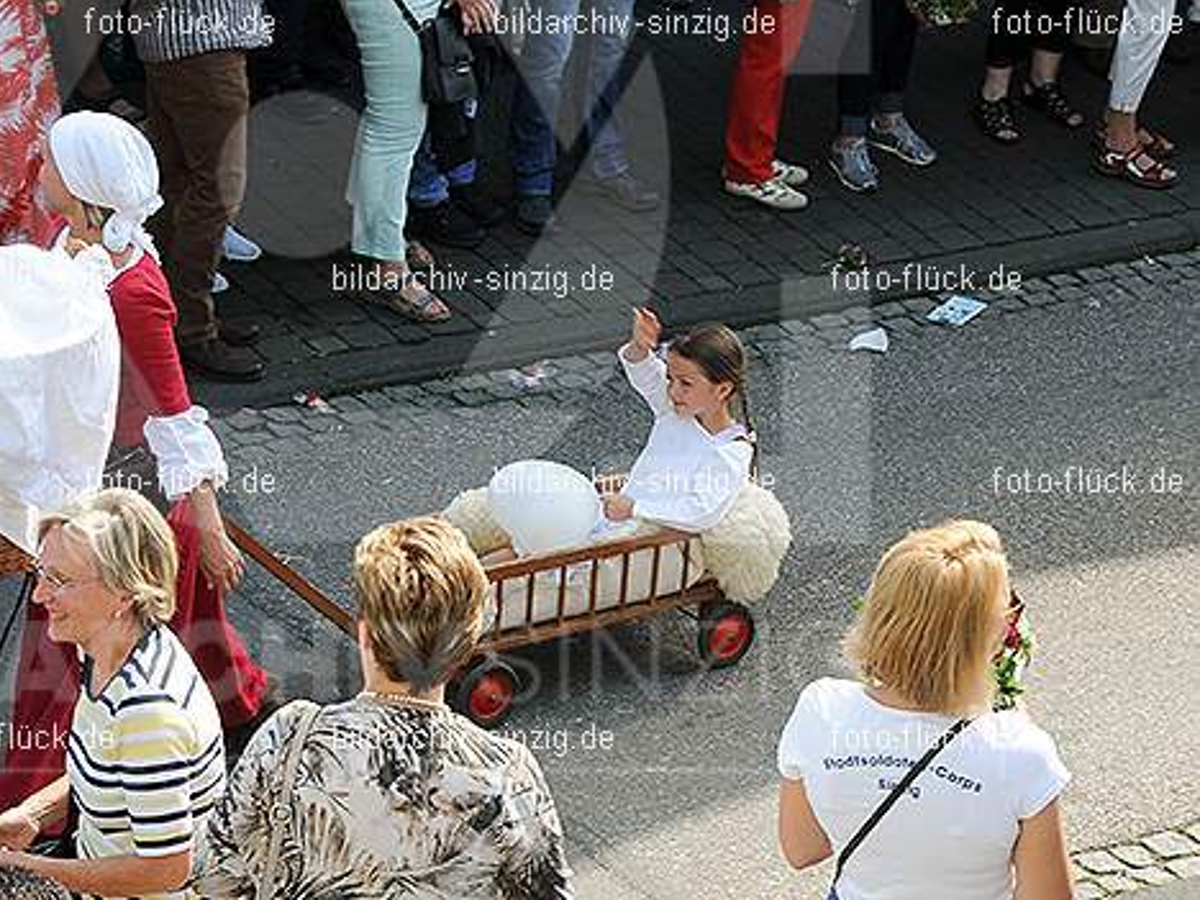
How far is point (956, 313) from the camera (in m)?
20.375
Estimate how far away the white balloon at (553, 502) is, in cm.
1503.1
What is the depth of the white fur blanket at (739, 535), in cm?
1540.6
